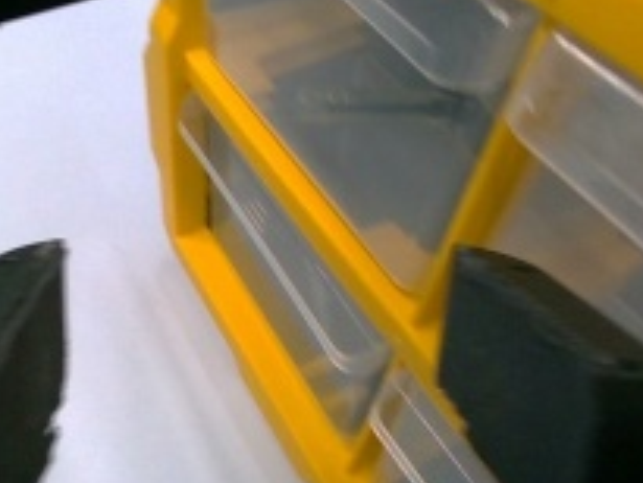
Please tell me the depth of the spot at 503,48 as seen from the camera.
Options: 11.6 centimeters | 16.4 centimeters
11.6 centimeters
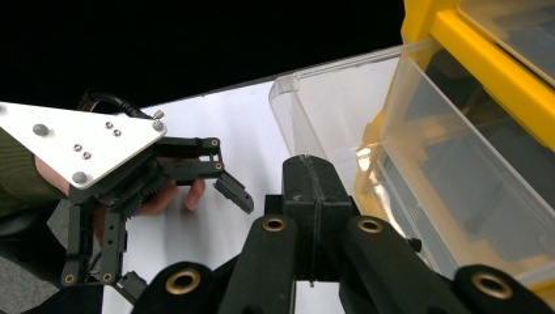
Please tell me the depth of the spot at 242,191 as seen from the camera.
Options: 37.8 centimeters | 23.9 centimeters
23.9 centimeters
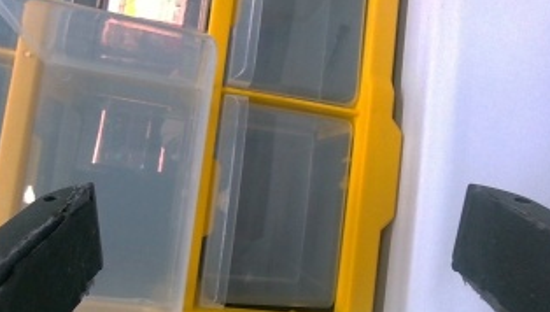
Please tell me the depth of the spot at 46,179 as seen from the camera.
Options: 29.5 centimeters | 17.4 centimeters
17.4 centimeters
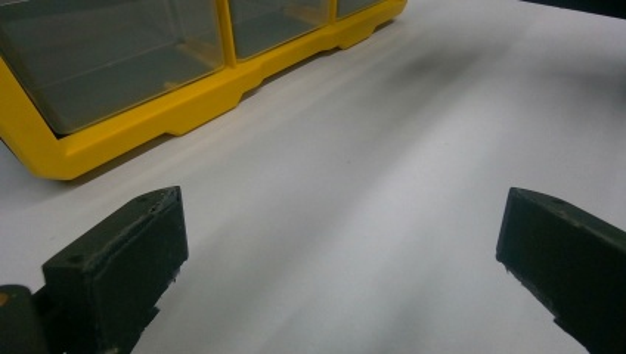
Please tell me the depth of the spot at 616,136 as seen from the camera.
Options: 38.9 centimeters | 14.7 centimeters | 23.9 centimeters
23.9 centimeters
